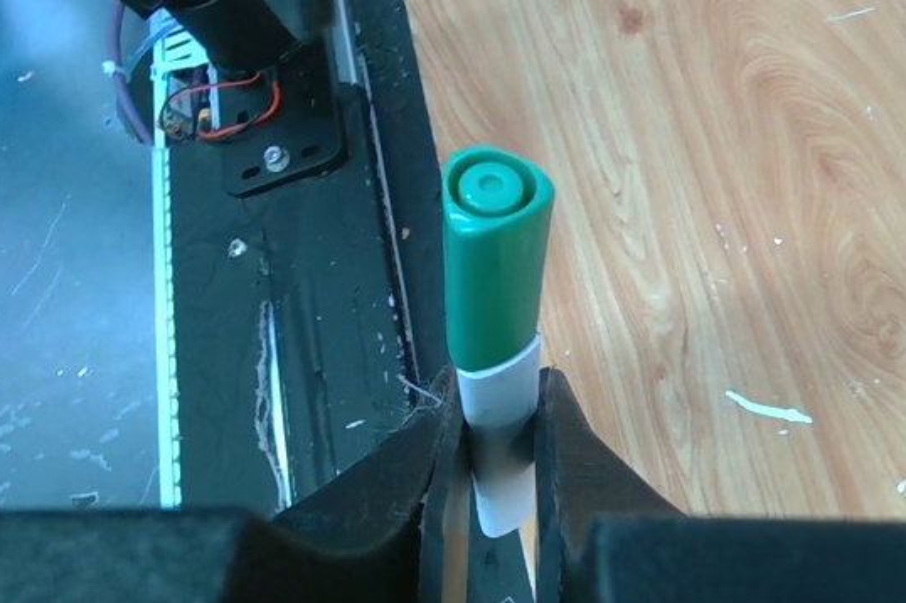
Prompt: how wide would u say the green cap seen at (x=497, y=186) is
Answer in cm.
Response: 1.1 centimetres.

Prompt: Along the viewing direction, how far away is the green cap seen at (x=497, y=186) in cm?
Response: 7.4 centimetres.

